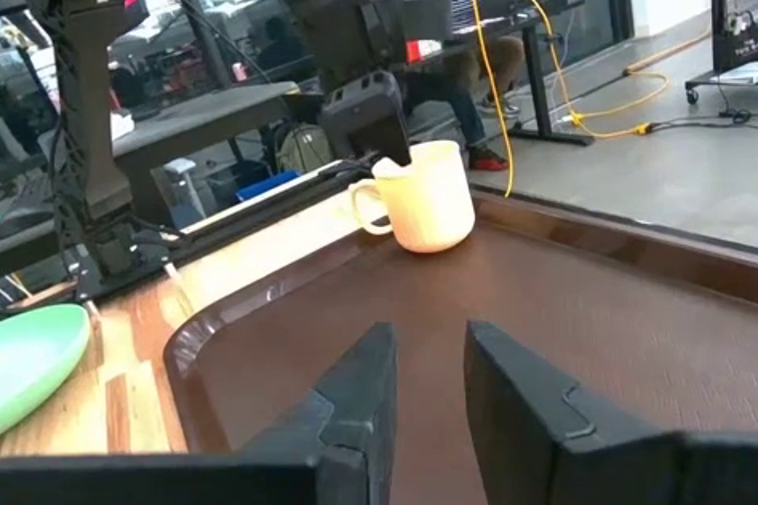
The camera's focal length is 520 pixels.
Please report the distance between the lens and the tray at <707, 331>.
Roughly 31.4 cm.
Please say if the tray at <707, 331> is on the left or right of the tool.
Right, no doubt.
Would the gripper still be short of the mug at <422, 192> after advancing 70 cm in the direction it points?
no
